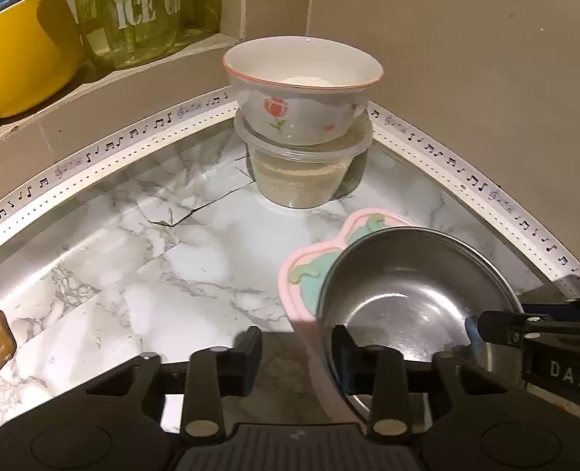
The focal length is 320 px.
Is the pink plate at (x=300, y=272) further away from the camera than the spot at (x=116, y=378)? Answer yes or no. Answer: yes
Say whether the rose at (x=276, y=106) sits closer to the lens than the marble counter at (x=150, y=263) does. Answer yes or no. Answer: yes
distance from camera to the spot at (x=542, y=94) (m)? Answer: 0.152 m
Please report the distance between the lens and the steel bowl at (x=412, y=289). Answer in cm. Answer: 18.4 cm
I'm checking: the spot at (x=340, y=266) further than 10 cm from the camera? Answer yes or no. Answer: yes
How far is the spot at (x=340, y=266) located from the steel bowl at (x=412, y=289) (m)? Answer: 0.056 m
